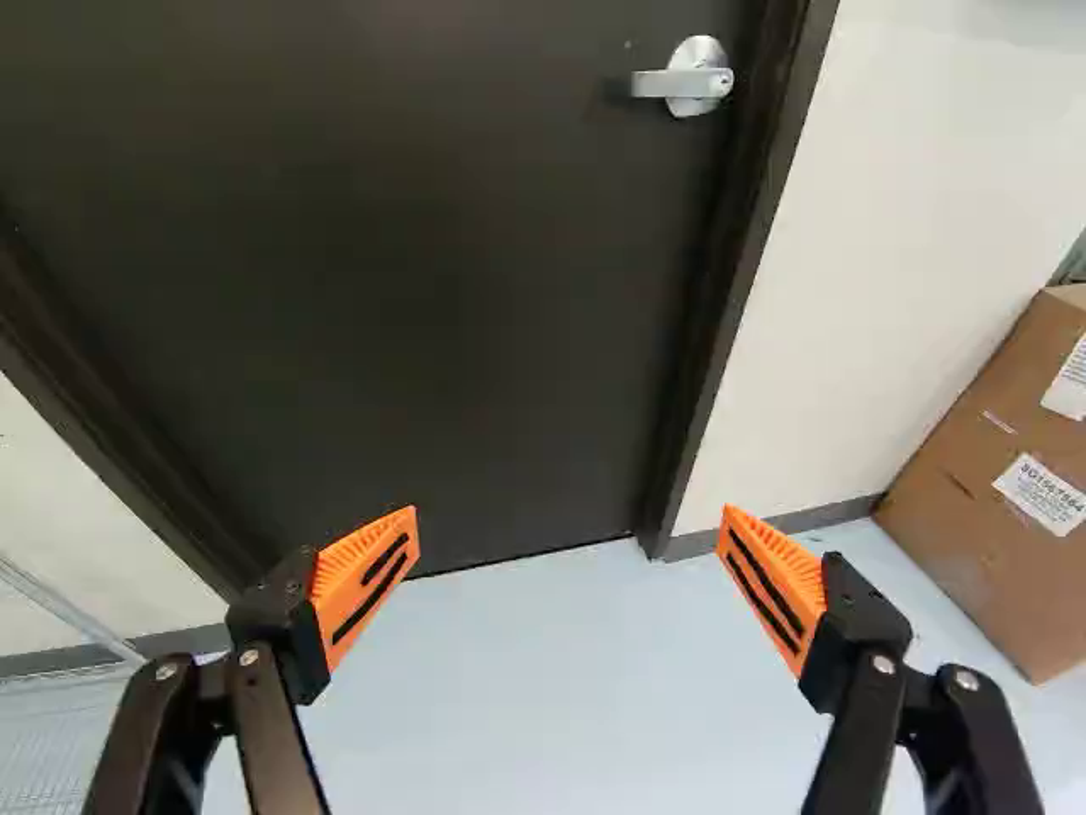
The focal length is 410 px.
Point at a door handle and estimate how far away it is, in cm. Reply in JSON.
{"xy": [696, 80], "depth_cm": 44.3}
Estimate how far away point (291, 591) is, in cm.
11.3
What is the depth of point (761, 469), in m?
0.96
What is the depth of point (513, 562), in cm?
105.2
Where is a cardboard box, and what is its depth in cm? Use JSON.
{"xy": [986, 508], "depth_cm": 90.1}
